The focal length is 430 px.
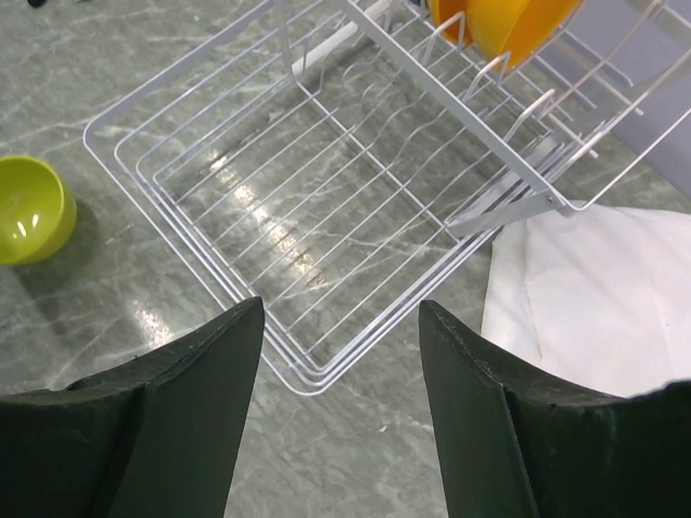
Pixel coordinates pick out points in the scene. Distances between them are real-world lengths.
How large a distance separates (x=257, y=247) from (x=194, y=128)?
16.7 cm

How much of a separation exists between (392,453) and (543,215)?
28.3 centimetres

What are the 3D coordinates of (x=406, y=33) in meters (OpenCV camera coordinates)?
(0.066, -0.279, 0.529)

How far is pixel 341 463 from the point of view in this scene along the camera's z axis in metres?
0.40

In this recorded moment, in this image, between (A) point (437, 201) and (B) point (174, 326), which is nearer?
(B) point (174, 326)

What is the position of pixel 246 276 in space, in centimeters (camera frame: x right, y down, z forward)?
(-11.3, 2.1, 44.9)

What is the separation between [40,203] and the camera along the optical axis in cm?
44.7

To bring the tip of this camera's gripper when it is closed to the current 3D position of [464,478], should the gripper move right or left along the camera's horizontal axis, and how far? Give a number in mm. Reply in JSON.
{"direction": "right", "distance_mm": 28}

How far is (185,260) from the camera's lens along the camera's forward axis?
1.460 feet

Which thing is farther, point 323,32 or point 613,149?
point 323,32

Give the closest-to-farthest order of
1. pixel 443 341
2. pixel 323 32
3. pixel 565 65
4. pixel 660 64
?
pixel 443 341 < pixel 660 64 < pixel 565 65 < pixel 323 32

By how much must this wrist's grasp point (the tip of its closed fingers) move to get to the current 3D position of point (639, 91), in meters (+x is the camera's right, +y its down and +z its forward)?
(0.213, -0.139, 0.156)

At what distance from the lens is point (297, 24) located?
534mm

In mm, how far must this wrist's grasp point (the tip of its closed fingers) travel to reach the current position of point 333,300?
295

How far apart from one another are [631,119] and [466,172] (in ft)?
0.64

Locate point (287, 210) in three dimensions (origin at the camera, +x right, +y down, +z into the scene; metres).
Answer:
(-0.073, -0.050, 0.468)

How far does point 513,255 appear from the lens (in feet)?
1.46

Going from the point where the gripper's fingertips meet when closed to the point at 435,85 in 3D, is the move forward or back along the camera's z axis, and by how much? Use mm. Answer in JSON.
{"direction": "forward", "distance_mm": 124}

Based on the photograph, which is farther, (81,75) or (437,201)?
(81,75)

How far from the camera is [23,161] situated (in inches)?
16.25

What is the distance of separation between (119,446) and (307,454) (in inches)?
14.96

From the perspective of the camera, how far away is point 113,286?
0.45 meters

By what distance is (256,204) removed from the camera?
470 mm

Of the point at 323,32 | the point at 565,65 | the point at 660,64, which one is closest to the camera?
the point at 660,64

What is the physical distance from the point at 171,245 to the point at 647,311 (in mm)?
494

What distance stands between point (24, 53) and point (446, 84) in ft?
1.71

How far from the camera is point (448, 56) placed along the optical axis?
520 mm
